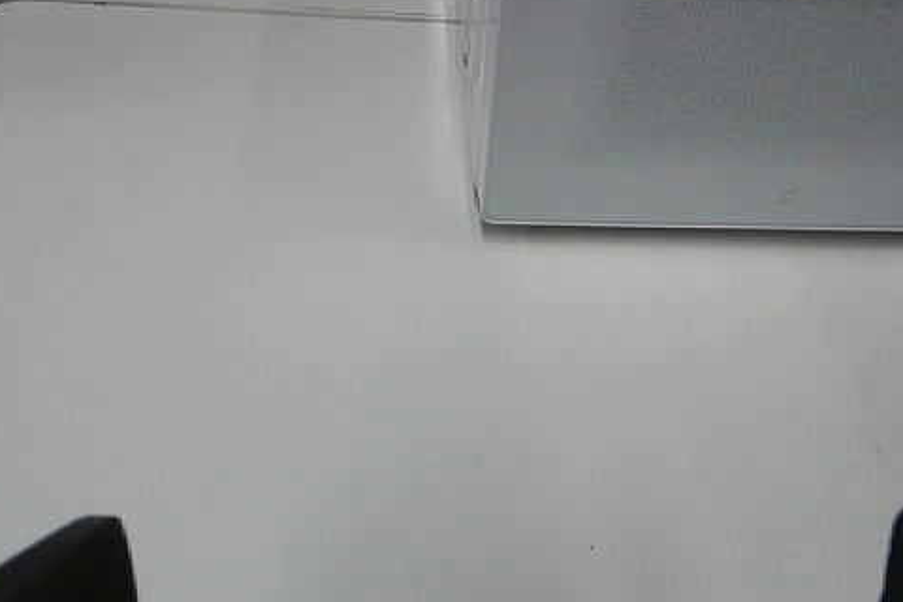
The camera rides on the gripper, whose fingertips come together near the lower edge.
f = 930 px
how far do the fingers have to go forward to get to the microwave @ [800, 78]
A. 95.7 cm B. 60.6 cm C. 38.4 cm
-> C. 38.4 cm
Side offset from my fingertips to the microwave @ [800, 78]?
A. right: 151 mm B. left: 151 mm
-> A. right: 151 mm
